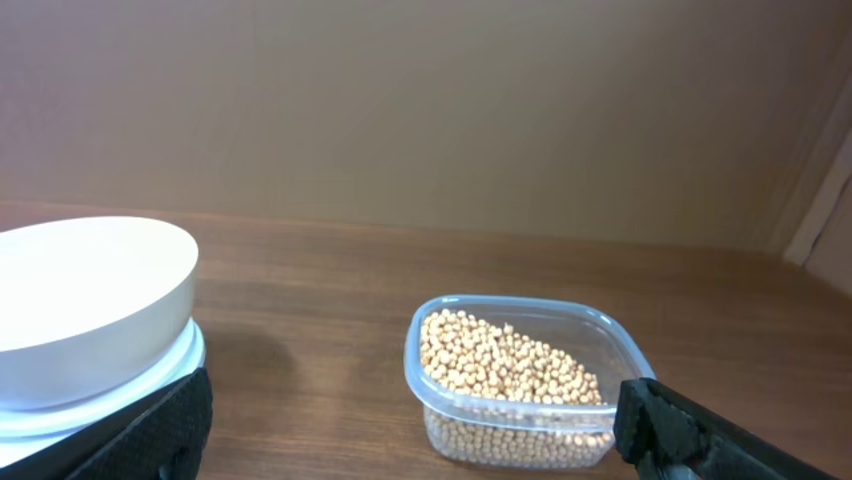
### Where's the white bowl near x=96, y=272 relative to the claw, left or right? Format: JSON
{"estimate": "left"}

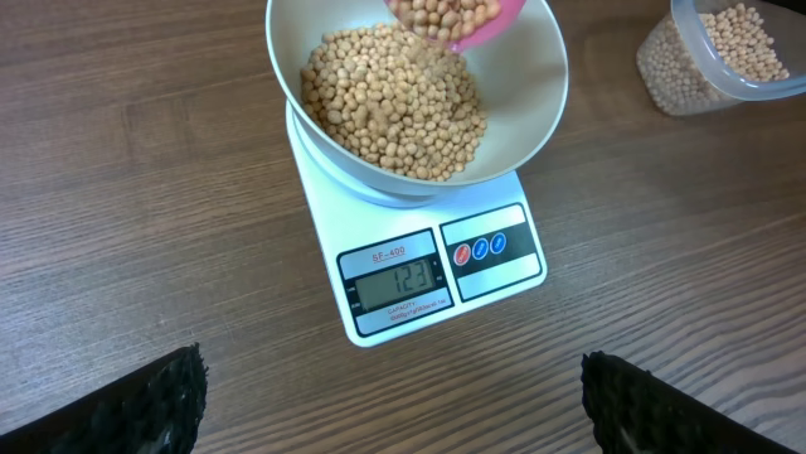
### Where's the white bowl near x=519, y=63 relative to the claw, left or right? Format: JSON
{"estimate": "right"}

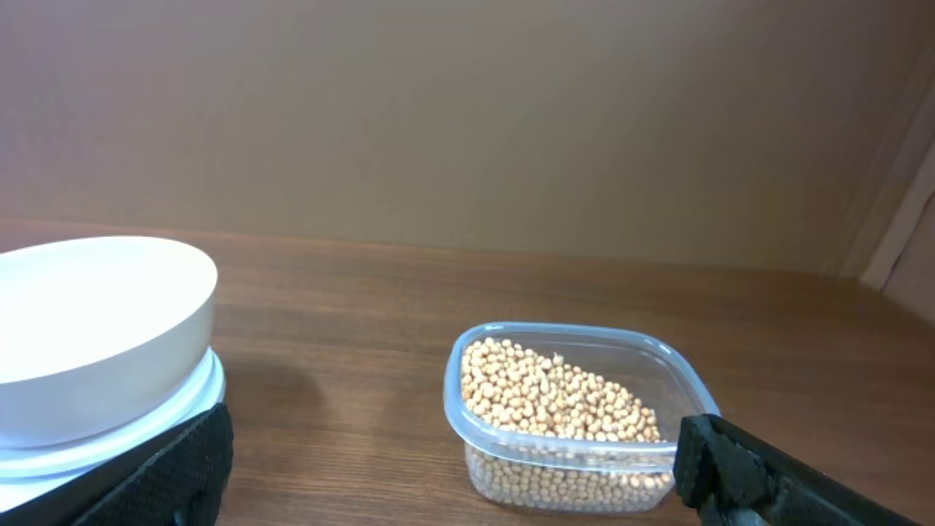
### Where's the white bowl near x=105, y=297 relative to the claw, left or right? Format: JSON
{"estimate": "left"}

